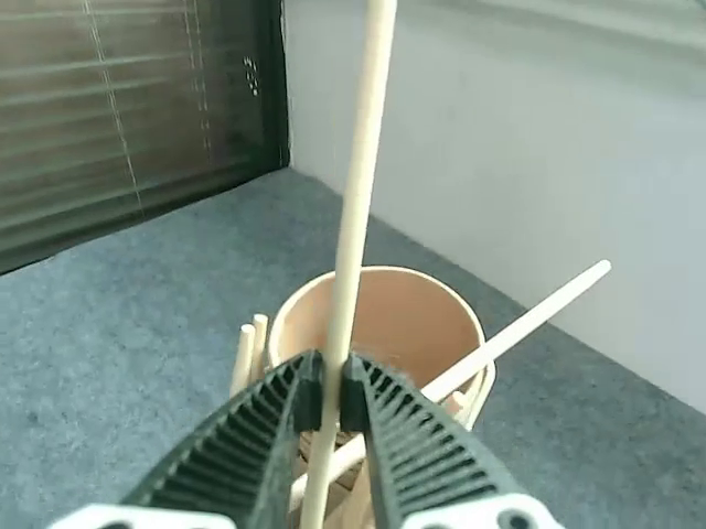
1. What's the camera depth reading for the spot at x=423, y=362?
21 cm.
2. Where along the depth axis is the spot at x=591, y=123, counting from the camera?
34 cm.
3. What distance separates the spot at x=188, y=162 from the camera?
56 cm.
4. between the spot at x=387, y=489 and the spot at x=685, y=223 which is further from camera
The spot at x=685, y=223.
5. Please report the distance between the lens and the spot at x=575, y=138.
35 cm.
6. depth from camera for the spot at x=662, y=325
36 cm.
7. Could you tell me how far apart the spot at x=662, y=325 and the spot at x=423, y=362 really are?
25 cm.
